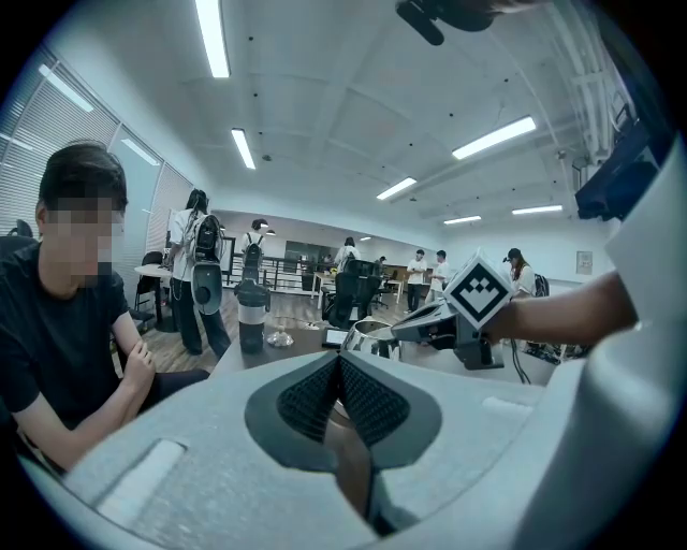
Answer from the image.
> I'm checking: point (421, 362) further than 1 ft from the camera?
1. Yes 2. No
1. Yes
> I'm checking: point (361, 175) further than 32 ft from the camera?
1. Yes 2. No
2. No
> I'm checking: point (305, 184) further than 30 ft from the camera?
1. No 2. Yes
1. No
> I'm checking: point (195, 324) further than 9 ft from the camera?
1. Yes 2. No
2. No
